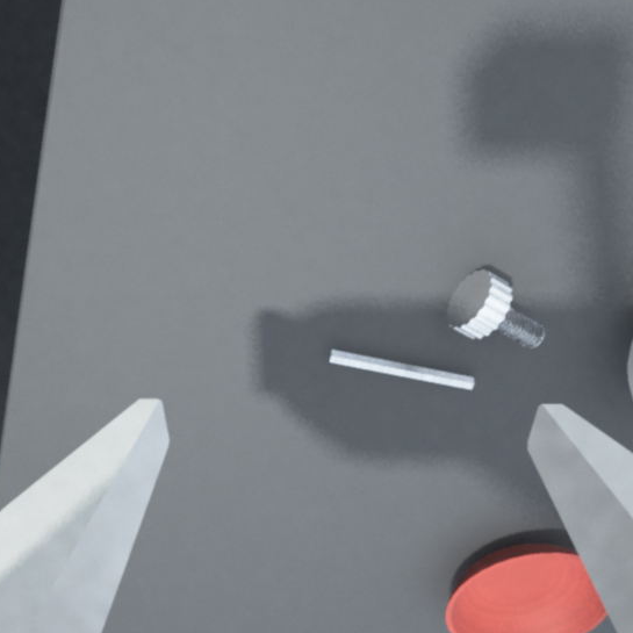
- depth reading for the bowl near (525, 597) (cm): 31
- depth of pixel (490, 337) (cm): 22
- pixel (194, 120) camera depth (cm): 18
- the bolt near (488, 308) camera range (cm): 18
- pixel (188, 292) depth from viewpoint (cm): 21
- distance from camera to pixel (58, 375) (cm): 23
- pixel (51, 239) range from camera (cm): 20
